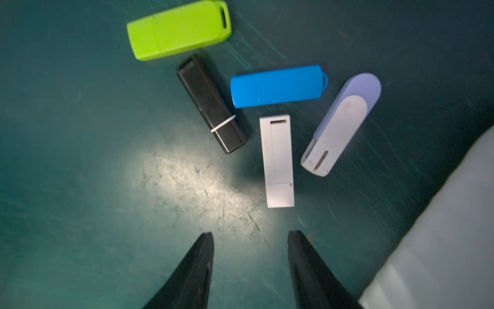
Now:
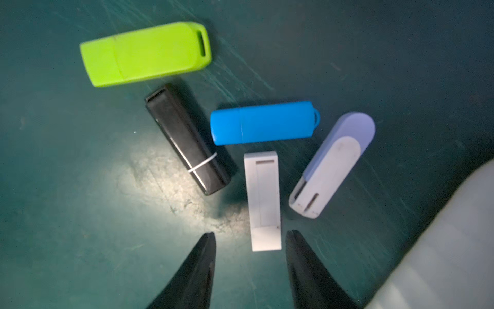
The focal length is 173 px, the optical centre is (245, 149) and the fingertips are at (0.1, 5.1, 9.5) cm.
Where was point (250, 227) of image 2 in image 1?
[266, 185]
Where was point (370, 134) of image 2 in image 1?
[376, 93]
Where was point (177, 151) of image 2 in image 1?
[202, 113]
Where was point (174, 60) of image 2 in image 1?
[200, 32]
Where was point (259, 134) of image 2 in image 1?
[273, 96]
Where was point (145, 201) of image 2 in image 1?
[173, 162]
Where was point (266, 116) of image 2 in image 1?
[279, 79]
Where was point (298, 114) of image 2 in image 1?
[307, 77]
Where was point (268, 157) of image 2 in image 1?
[281, 118]
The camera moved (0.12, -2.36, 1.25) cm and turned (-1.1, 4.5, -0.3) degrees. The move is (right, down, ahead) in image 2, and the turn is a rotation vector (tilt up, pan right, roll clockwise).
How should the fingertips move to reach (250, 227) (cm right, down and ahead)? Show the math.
Same point in image 1: (266, 185)
Lens distortion: small
Corrected for the turn = (266, 185) rotated by (1.1, -4.5, 0.3) degrees = (252, 181)
Shift in y = 181 - 227 = -46 px
Pixels from centre = 181 - 149 = 32 px
Depth = (focal length · move down - pixels from centre · move ahead) / shift = (173 · (-2.36) - 32 · 1.25) / (-46) = (-408.28 - 40) / (-46) = -448.28 / (-46) = 9.7 cm
Right of the camera ≈ 0.3 cm
Down from the camera ≈ 4.1 cm
Offset = (right, down, depth) - fingertips = (0.3, 4.1, 9.7) - (0.1, 5.1, 9.5) = (0.2, -1.0, 0.2) cm
Between the fingers? maybe
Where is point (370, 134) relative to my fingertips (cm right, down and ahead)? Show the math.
Same point in image 1: (376, 93)
Lens distortion: small
Corrected for the turn = (376, 93) rotated by (1.1, -4.5, 0.3) degrees = (357, 93)
Shift in y = 93 - 134 = -41 px
Pixels from centre = 93 - 149 = -56 px
Depth = (focal length · move down - pixels from centre · move ahead) / shift = (173 · (-2.36) - (-56) · 1.25) / (-41) = (-408.28 - (-70)) / (-41) = -338.28 / (-41) = 8.3 cm
Right of the camera = (x - centre x) · depth / focal length = (370 - 245) · 8.3 / 173 = 6.0 cm
Down from the camera = (y - centre y) · depth / focal length = (134 - 149) · 8.3 / 173 = -0.7 cm
Offset = (right, down, depth) - fingertips = (6.0, -0.7, 8.3) - (0.1, 5.1, 9.5) = (5.9, -5.8, -1.2) cm
Between the fingers? no
